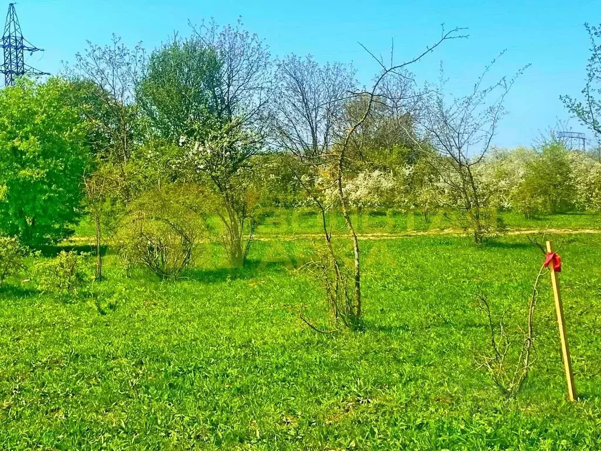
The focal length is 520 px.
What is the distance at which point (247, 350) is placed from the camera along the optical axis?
611 cm

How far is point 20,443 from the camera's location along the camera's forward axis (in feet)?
13.0

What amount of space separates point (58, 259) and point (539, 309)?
807cm

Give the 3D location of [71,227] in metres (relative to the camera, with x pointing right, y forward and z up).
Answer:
(-9.72, 22.08, -0.09)

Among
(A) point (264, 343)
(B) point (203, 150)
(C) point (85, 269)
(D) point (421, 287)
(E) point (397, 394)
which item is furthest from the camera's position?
(B) point (203, 150)

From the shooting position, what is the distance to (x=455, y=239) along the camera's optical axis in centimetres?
1686

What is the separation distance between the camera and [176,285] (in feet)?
33.3

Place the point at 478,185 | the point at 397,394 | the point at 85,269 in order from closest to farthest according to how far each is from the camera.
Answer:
the point at 397,394 < the point at 85,269 < the point at 478,185

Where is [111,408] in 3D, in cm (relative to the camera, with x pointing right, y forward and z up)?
(-167, 461, -162)

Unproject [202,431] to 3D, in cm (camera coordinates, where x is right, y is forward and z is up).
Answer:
(-77, 412, -163)

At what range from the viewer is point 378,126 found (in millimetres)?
37719

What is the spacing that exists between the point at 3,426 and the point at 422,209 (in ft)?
68.7

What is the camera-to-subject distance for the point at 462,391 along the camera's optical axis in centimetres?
465

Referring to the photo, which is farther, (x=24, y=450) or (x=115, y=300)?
(x=115, y=300)

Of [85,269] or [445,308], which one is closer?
[445,308]

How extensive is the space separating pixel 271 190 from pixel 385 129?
2304 cm

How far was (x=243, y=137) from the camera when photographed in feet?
60.5

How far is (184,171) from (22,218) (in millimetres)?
5452

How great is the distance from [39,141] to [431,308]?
520 inches

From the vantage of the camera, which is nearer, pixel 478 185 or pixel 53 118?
pixel 53 118

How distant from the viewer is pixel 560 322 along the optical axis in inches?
161

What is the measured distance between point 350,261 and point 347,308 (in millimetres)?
2251

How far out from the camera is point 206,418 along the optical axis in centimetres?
435
